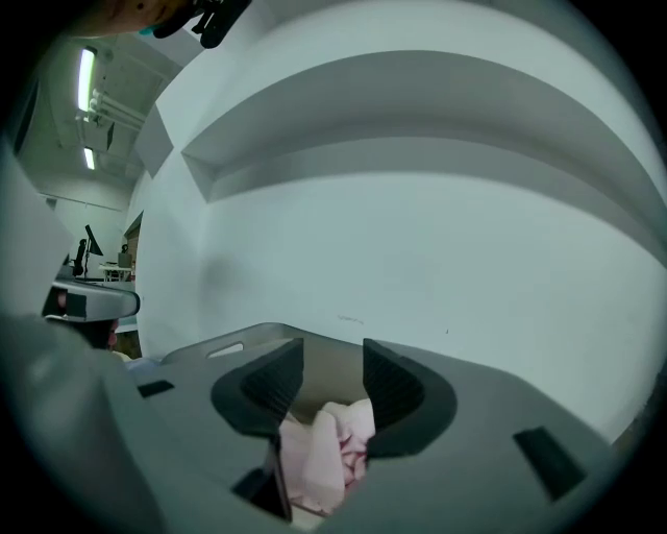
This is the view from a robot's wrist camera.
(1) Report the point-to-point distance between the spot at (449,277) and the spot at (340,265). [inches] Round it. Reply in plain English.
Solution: 8 in or so.
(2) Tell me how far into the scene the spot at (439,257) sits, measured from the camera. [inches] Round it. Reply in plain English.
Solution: The depth is 9 in.
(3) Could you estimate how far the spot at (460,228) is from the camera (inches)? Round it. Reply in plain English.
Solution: 9 in or so.
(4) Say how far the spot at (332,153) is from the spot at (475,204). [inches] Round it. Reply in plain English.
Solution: Around 12 in.
